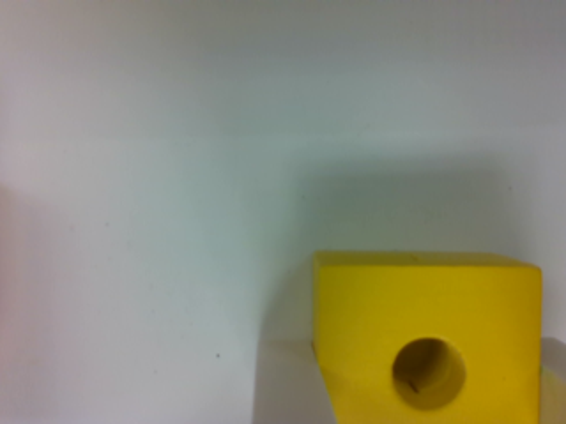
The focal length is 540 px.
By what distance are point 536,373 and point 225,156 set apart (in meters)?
0.088

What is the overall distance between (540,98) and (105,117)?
0.115 metres

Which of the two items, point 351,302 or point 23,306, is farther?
point 23,306

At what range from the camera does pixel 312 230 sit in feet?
0.471

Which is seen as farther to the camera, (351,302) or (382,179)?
(382,179)

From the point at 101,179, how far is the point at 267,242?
0.046 meters

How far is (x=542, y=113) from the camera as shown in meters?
0.146

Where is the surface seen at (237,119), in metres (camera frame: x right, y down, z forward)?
(-0.012, -0.024, 0.143)

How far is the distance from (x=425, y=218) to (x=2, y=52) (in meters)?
0.118

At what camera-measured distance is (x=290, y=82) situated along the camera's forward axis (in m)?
0.144

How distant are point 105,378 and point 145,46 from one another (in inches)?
3.43

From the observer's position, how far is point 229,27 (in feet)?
0.470

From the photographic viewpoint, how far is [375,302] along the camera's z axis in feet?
0.373

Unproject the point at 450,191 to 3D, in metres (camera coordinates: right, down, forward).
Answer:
(0.044, -0.005, 0.145)

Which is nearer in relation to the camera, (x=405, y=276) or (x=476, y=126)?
(x=405, y=276)

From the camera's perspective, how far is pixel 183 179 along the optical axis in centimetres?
14.2

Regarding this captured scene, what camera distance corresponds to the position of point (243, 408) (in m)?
0.143

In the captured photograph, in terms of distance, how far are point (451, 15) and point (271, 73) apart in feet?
0.166

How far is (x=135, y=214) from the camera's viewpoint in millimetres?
142

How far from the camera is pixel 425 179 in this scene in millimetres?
145

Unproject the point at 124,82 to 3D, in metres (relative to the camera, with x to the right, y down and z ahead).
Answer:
(-0.042, -0.034, 0.142)
